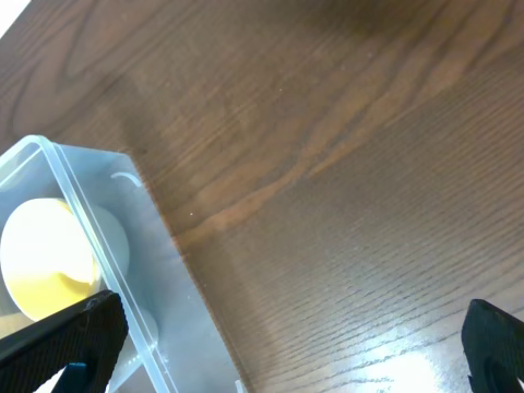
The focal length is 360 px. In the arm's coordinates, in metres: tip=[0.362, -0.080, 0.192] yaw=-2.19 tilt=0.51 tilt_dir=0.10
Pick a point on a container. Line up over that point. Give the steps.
Container: pixel (175, 348)
Where the gripper would land: (376, 226)
Error right in the image ≈ -0.199 m
Error up in the image ≈ -0.138 m
Image right, in the arm's axes = (cos(yaw), sin(yaw)) = (cos(-2.19), sin(-2.19)) = (-0.580, -0.814)
Image up, in the arm's axes = (-sin(yaw), cos(yaw)) = (0.814, -0.580)
Move = error right × image right + error up × image up = -0.199 × (-0.580, -0.814) + (-0.138) × (0.814, -0.580) = (0.003, 0.242) m
Target = tip + move = (0.362, -0.080) + (0.003, 0.242) = (0.365, 0.162) m
Distance to move = √(0.003² + 0.242²) = 0.242 m
Lined up to begin with (within 0.02 m)? 0.242 ≥ 0.02, so no
